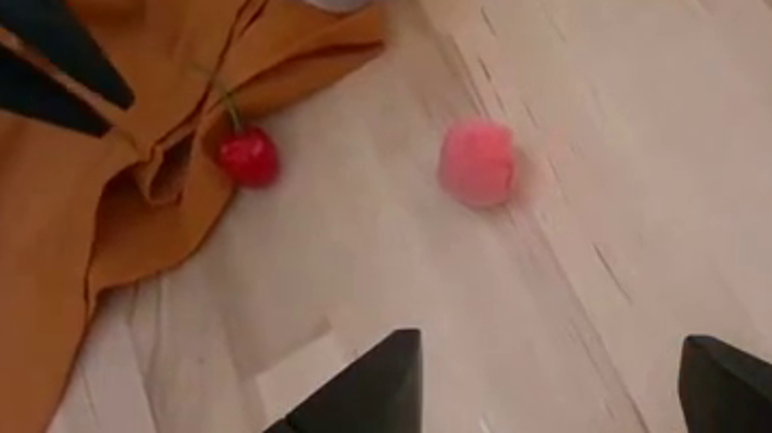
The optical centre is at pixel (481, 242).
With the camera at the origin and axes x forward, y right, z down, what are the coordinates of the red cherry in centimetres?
(28.8, -9.2, -3.7)

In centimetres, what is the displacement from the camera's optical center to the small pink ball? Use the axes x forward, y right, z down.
(25.1, 0.1, -3.7)

